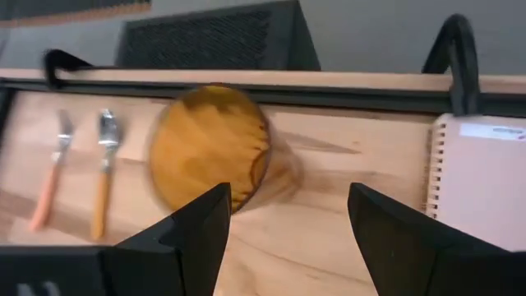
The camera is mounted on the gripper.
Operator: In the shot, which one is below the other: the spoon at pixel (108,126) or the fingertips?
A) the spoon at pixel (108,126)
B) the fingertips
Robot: B) the fingertips
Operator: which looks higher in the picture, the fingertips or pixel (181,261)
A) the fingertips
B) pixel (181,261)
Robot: A) the fingertips
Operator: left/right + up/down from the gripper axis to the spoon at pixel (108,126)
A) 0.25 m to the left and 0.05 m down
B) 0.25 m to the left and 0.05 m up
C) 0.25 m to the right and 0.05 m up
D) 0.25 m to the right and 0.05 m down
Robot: A) 0.25 m to the left and 0.05 m down
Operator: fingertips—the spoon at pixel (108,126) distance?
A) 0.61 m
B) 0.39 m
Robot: B) 0.39 m
